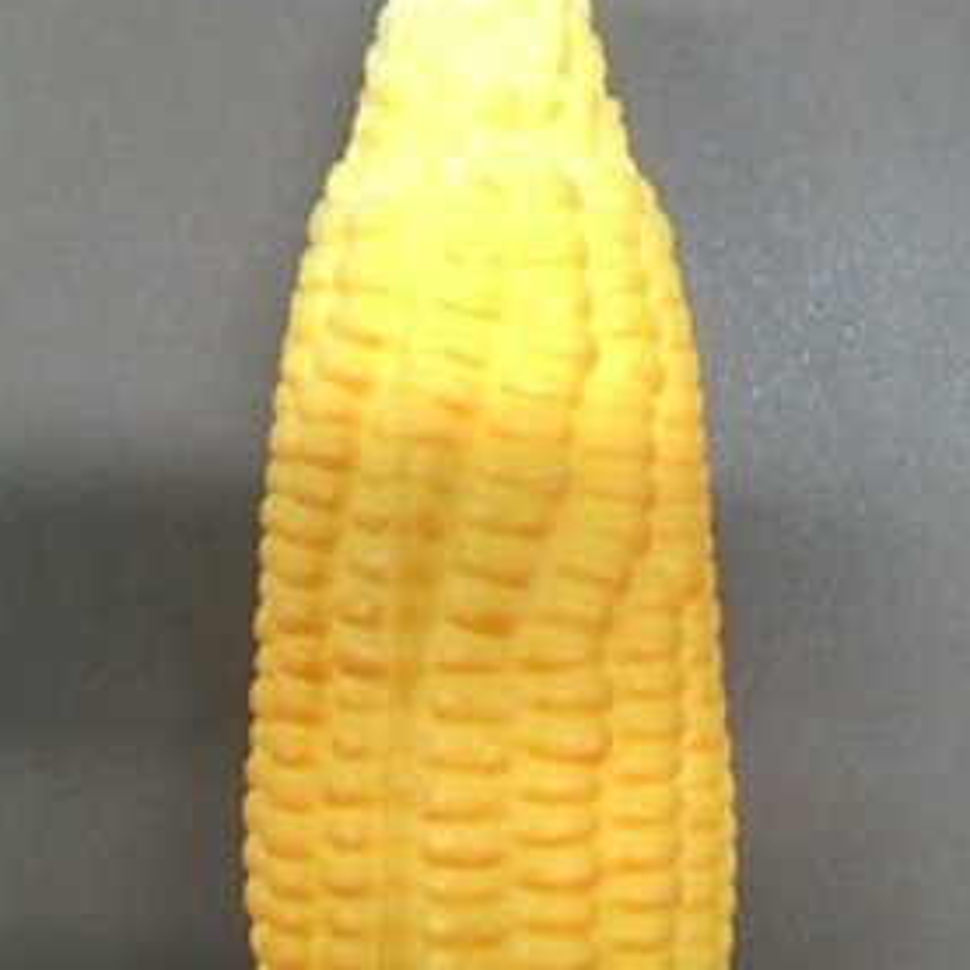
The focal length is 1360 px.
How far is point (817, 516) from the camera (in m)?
0.152
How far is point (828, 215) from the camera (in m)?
0.150
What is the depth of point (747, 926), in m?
0.155
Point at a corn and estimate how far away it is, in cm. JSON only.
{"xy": [488, 849], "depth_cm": 12.1}
